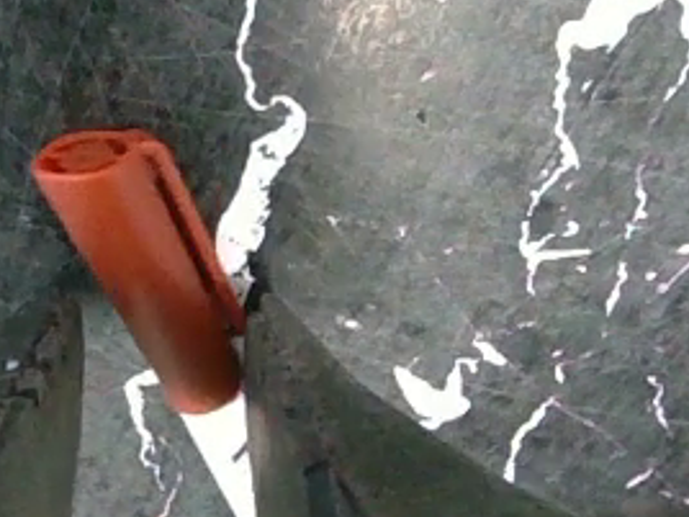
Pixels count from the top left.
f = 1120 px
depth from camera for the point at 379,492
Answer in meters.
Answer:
Maybe 0.081m.
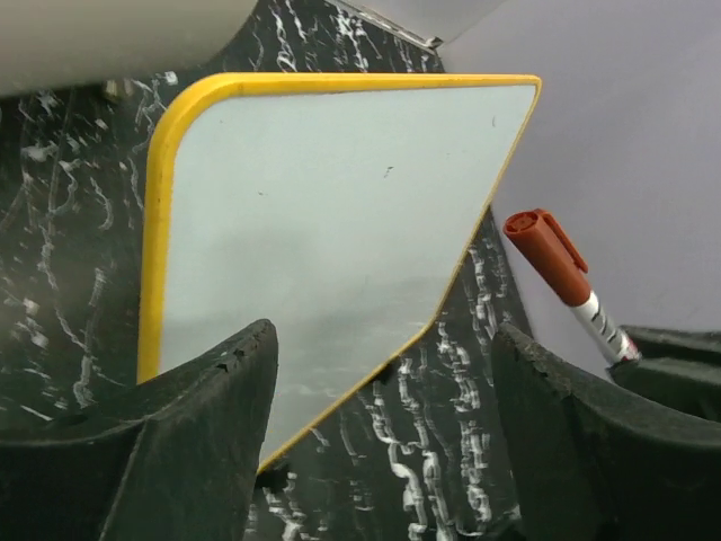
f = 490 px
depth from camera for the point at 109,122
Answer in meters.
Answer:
Maybe 0.391m.
